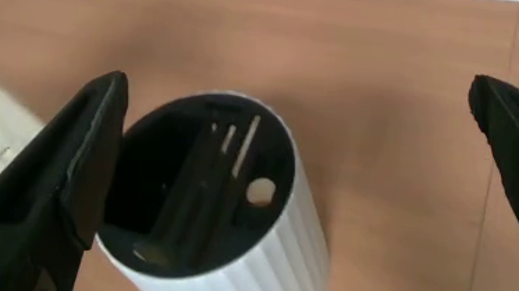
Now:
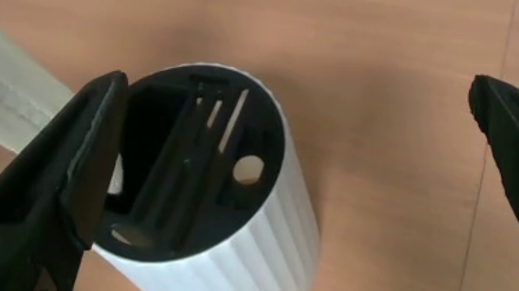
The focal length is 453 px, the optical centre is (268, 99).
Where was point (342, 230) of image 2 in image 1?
[351, 250]
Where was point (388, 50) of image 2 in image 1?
[394, 74]
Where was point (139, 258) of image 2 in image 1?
[157, 275]
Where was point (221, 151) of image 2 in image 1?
[235, 174]
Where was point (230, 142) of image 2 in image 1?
[243, 166]
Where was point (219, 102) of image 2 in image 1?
[232, 128]
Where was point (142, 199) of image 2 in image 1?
[161, 221]
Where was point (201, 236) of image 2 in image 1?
[216, 254]
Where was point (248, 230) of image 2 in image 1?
[261, 249]
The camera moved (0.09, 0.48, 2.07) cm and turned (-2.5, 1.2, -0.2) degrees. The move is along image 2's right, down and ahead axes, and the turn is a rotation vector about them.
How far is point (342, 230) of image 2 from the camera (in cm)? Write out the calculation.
In image 1: (351, 250)
Lens distortion: small
With the camera's turn undone = (351, 250) rotated by (2.5, -1.2, 0.2) degrees = (340, 228)
Shift in x = 340 - 342 = -2 px, too small to triangulate
Depth ≈ 45.2 cm
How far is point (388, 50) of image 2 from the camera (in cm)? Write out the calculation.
In image 1: (394, 74)
Lens distortion: small
With the camera's turn undone = (394, 74) rotated by (2.5, -1.2, 0.2) degrees = (384, 55)
Shift in y = 55 - 50 = 5 px, too small to triangulate
Depth ≈ 60.1 cm
